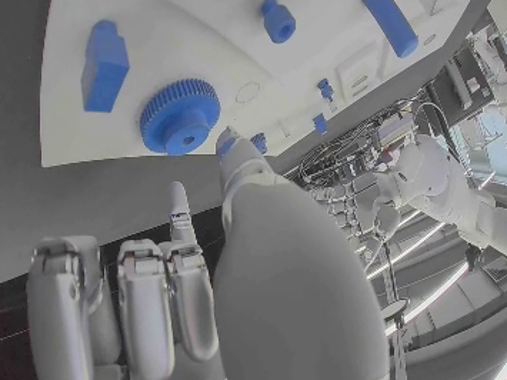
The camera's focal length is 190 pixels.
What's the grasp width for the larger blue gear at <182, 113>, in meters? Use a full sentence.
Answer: The physical width of the larger blue gear at <182, 113> comes out to 0.054 m.
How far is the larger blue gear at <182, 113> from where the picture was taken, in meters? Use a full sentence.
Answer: The range from the camera to the larger blue gear at <182, 113> is 0.116 m.
